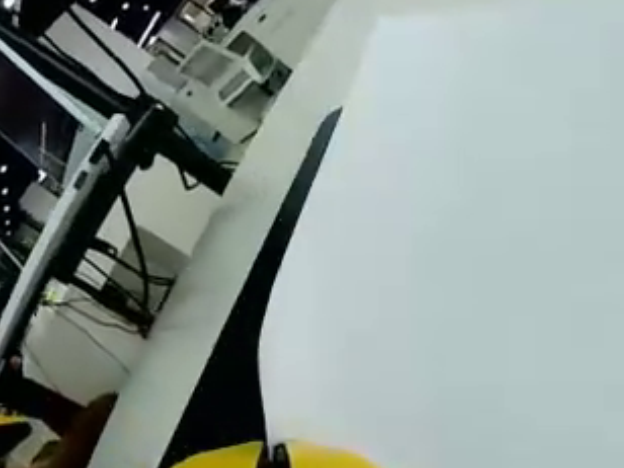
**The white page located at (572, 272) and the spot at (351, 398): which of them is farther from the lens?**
spot at (351, 398)

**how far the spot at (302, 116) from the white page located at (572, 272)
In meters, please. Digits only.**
0.321

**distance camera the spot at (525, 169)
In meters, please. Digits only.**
0.141

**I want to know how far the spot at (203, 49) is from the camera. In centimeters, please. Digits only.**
284.4

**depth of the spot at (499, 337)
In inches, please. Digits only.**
4.5

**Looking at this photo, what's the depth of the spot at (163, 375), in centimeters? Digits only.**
28.6

